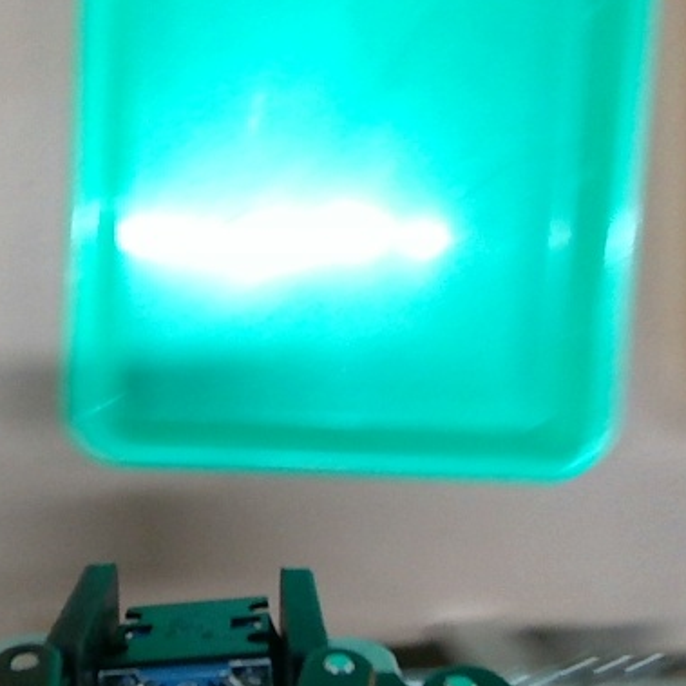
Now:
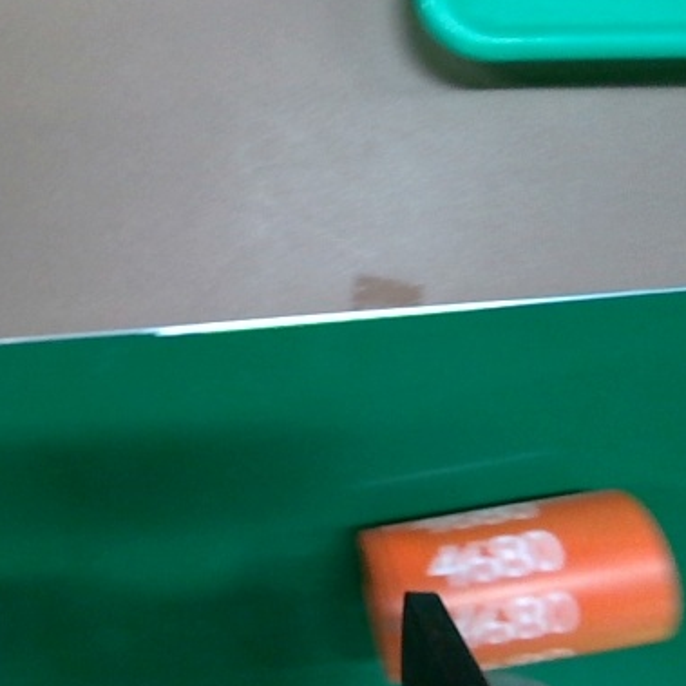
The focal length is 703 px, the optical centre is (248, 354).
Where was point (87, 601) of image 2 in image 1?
out of view
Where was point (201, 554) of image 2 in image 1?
out of view
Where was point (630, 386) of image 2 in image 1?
out of view
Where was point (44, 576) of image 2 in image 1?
out of view
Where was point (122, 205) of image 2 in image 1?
out of view
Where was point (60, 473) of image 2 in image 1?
out of view
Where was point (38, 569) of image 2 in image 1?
out of view
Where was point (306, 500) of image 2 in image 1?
out of view
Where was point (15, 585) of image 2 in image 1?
out of view
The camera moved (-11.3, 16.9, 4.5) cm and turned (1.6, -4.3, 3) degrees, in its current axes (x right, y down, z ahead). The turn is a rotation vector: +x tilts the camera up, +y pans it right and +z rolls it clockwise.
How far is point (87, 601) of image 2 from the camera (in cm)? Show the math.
Match in image 1: out of view, so can't triangulate
Depth ≈ 23.1 cm
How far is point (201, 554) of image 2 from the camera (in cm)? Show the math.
Match in image 1: out of view, so can't triangulate
Depth ≈ 23.0 cm
